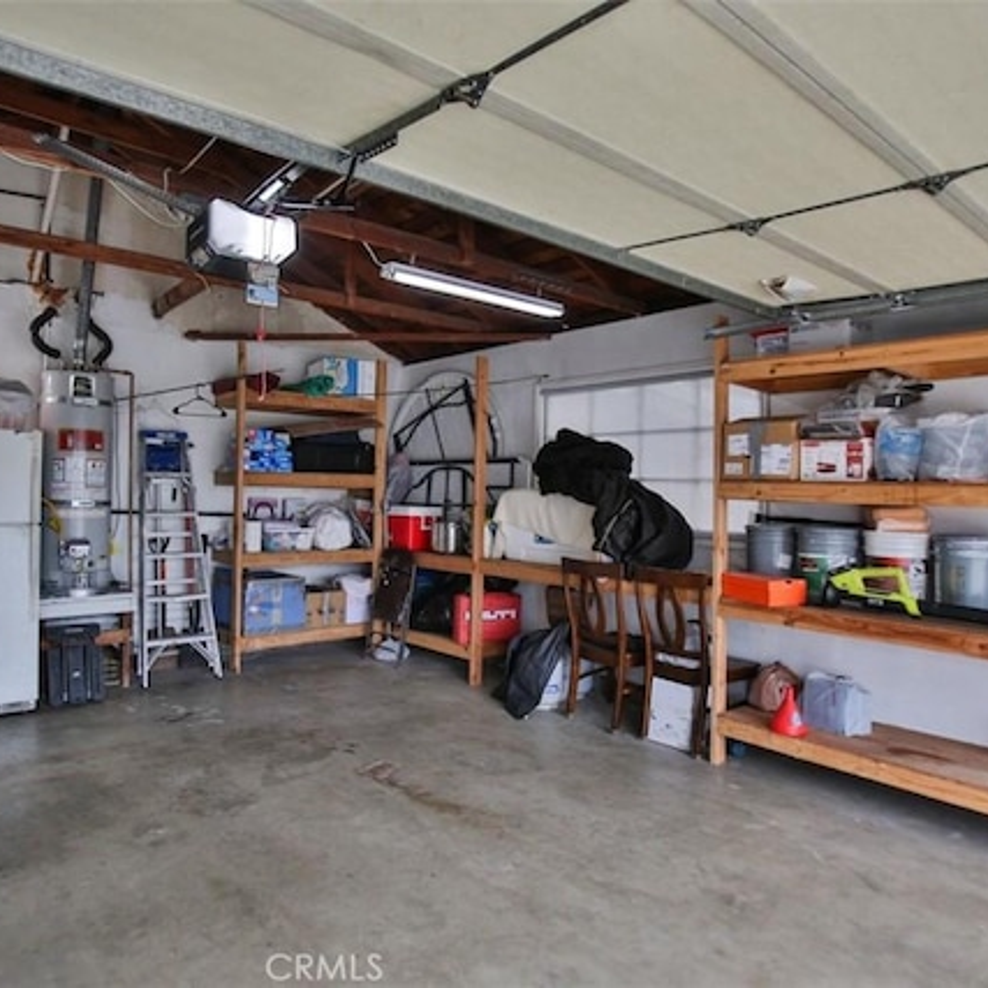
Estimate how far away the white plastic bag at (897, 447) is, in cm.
331.8
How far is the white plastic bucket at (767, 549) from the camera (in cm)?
391.8
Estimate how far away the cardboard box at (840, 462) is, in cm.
346.3
